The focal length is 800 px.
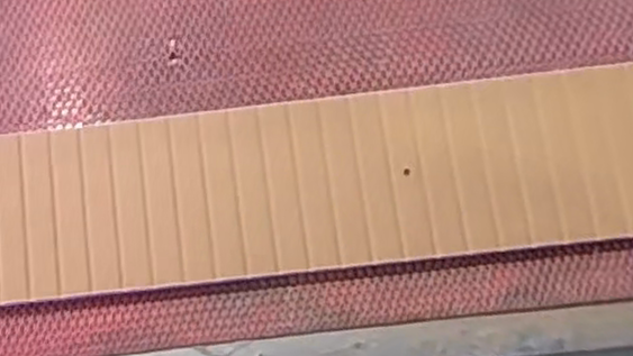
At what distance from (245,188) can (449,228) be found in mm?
130

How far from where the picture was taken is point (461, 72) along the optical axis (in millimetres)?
570

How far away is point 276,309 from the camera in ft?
1.672

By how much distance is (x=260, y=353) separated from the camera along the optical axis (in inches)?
19.89

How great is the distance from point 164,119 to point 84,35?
95mm

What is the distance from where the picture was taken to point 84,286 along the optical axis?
0.489 meters

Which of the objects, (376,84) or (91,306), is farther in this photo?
(376,84)

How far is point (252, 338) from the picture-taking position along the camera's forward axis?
50.5 centimetres

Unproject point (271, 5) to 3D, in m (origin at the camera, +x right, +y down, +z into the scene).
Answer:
(-0.033, -0.121, 0.569)

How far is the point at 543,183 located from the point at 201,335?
236mm

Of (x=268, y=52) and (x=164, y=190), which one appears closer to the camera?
(x=164, y=190)

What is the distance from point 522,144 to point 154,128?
236 millimetres

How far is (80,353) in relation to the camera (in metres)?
0.492

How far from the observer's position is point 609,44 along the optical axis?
0.580 m

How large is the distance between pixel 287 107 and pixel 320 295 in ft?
0.411

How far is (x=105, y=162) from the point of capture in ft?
1.678

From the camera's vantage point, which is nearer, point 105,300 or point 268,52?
point 105,300

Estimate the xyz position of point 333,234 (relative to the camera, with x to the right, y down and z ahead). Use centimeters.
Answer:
(1.0, 3.6, 51.1)

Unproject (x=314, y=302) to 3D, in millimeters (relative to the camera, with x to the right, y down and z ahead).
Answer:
(-2, 80, 513)

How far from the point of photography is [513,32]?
1.898ft

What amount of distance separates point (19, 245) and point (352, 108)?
23.4cm
